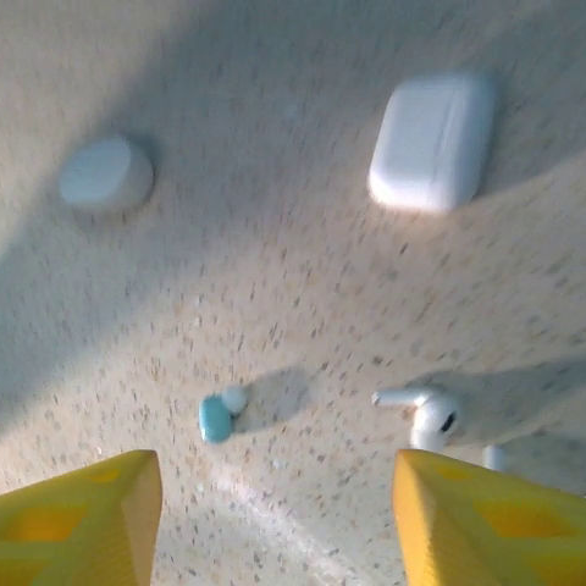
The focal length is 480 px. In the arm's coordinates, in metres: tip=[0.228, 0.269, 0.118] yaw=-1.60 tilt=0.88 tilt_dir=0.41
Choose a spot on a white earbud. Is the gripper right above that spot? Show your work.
White earbud: pixel (429, 418)
Spot straight below the gripper: (402, 464)
Error right in the image ≈ 0.015 m
Error up in the image ≈ 0.015 m
Image right, in the arm's axes = (cos(yaw), sin(yaw)) = (cos(-1.60), sin(-1.60)) = (-0.029, -1.000)
Image up, in the arm's axes = (-sin(yaw), cos(yaw)) = (1.000, -0.029)
Move = error right × image right + error up × image up = 0.015 × (-0.029, -1.000) + 0.015 × (1.000, -0.029) = (0.015, -0.015) m
Goal = tip + move = (0.228, 0.269) + (0.015, -0.015) = (0.243, 0.254) m
Distance to move = √(0.015² + (-0.015)²) = 0.021 m
Lined up (within 0.02 m)? 0.021 ≥ 0.02, so no
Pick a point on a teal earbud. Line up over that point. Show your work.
Teal earbud: pixel (217, 415)
Spot straight below the gripper: (402, 464)
Error right in the image ≈ -0.076 m
Error up in the image ≈ 0.020 m
Image right, in the arm's axes = (cos(yaw), sin(yaw)) = (cos(-1.60), sin(-1.60)) = (-0.029, -1.000)
Image up, in the arm's axes = (-sin(yaw), cos(yaw)) = (1.000, -0.029)
Move = error right × image right + error up × image up = -0.076 × (-0.029, -1.000) + 0.020 × (1.000, -0.029) = (0.022, 0.075) m
Goal = tip + move = (0.228, 0.269) + (0.022, 0.075) = (0.250, 0.344) m
Distance to move = √(0.022² + 0.075²) = 0.078 m
Lined up before moving (within 0.02 m)? 0.078 ≥ 0.02, so no
